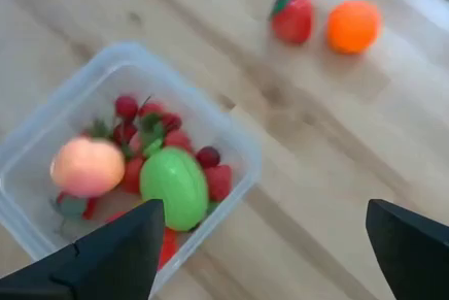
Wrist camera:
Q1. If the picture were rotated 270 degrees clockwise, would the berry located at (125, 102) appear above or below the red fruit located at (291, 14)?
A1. Below.

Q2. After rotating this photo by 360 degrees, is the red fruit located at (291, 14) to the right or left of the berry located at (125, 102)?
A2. Right.

